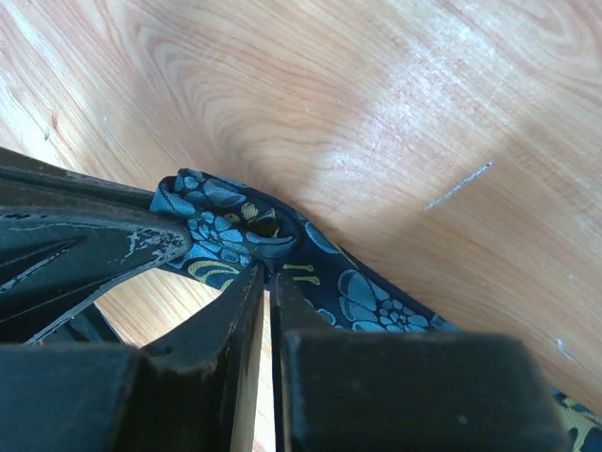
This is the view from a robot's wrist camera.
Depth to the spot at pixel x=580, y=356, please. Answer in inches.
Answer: 4.7
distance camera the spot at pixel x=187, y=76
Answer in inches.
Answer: 6.3
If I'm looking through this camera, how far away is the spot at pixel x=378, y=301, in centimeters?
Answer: 13.5
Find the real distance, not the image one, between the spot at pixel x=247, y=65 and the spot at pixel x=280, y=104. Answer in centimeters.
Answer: 1.9
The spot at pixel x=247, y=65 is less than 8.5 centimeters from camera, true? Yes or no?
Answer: no
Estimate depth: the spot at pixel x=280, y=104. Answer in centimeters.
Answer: 14.3
